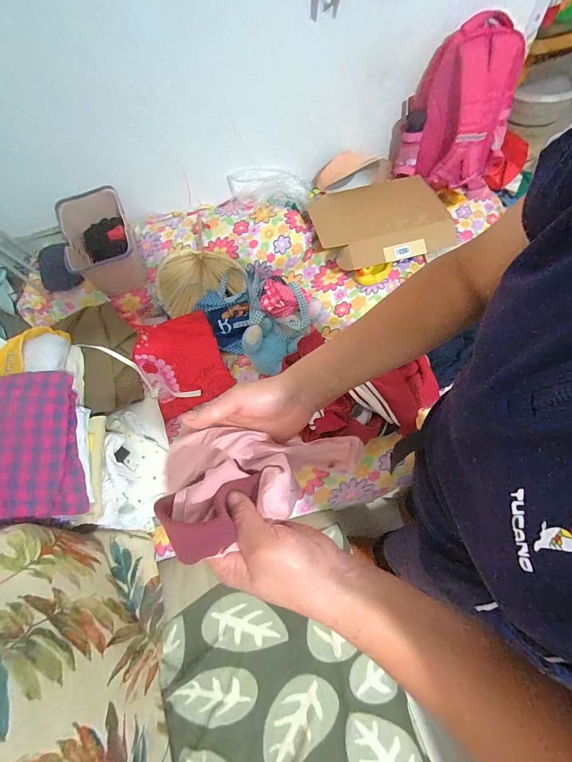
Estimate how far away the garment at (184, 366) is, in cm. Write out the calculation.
Edges: (139, 326), (182, 414)
Actual size ≈ 30.8 cm
Size in the image = √((182 − 139)² + (414 − 326)²) = 98 px
Focal length ≈ 330 px
Distance from the camera = focal length × actual size ÷ size in the image = 330 × 30.8 ÷ 98 = 103.7 cm
